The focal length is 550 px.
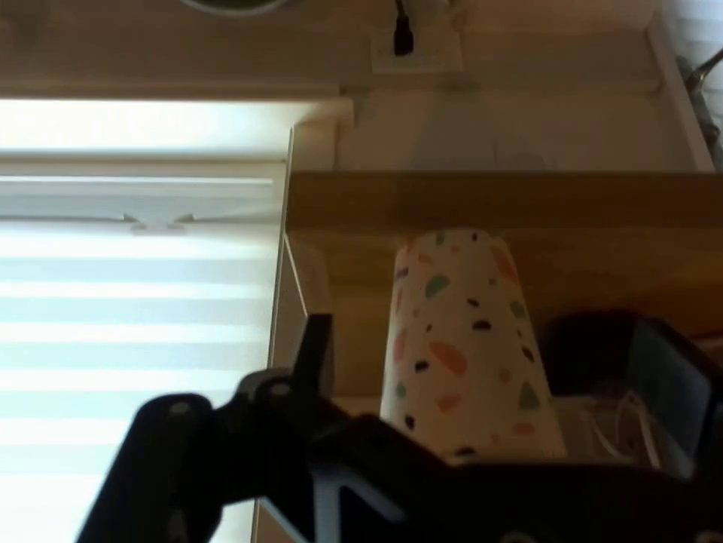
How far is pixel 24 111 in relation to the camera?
72.1 centimetres

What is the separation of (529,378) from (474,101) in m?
0.598

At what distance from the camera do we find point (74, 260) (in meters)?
0.721

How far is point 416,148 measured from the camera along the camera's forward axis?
713 mm

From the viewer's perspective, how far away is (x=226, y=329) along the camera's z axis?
67.3 cm

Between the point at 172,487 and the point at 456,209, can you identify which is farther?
the point at 456,209

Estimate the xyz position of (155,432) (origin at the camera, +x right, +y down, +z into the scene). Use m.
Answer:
(-0.037, 0.029, 0.101)

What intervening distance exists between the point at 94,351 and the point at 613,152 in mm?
689

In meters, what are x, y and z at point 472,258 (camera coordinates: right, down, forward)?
(0.052, -0.006, 0.255)

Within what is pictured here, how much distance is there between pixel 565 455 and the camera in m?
0.214

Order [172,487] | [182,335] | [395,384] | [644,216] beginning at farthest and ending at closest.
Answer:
[182,335]
[644,216]
[395,384]
[172,487]

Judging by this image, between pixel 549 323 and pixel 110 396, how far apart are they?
0.503 m

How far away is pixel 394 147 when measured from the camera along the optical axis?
71.3cm

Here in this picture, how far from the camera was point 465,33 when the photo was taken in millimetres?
792

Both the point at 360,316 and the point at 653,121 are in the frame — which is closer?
the point at 360,316

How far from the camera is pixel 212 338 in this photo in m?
0.668

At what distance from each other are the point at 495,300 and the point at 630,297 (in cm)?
14.0

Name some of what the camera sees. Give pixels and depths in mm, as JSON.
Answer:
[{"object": "cup", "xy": [463, 348], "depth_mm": 227}, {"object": "shelf", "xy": [568, 200], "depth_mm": 276}]
